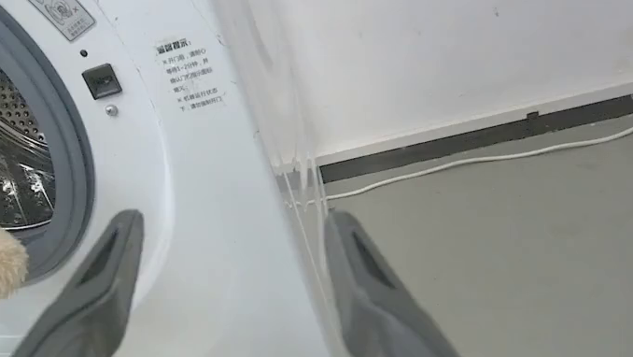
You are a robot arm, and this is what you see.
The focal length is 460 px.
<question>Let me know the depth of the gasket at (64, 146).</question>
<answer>It's about 0.322 meters away.</answer>
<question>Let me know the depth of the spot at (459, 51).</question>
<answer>It's about 0.843 meters away.</answer>
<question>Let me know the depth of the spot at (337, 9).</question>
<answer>It's about 0.785 meters away.</answer>
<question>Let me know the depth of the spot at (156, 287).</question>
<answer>It's about 0.381 meters away.</answer>
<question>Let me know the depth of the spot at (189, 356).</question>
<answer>It's about 0.436 meters away.</answer>
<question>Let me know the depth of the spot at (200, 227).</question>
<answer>It's about 0.349 meters away.</answer>
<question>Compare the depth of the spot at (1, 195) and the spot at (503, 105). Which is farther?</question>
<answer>The farther one is the spot at (503, 105).</answer>
